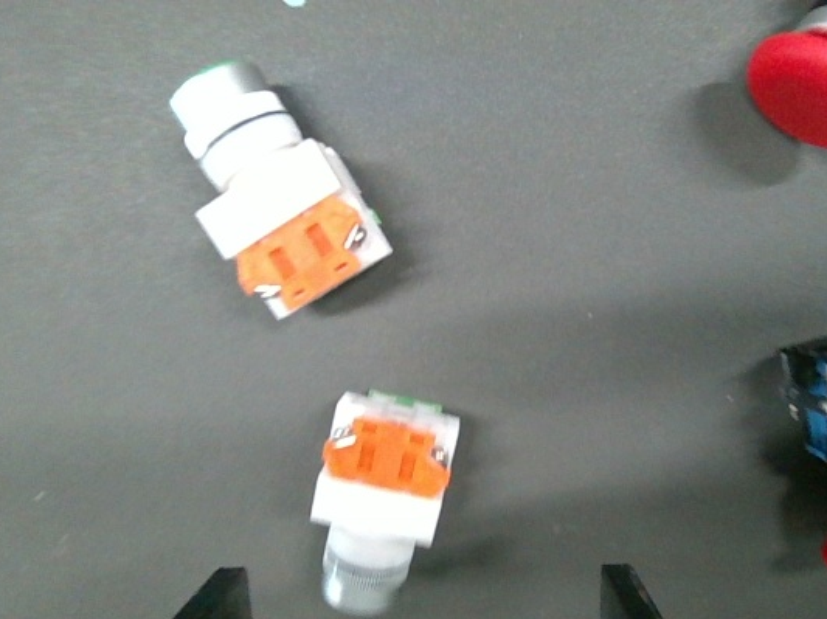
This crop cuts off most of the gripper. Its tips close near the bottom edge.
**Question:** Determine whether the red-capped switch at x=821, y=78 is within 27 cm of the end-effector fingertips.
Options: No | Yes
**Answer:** Yes

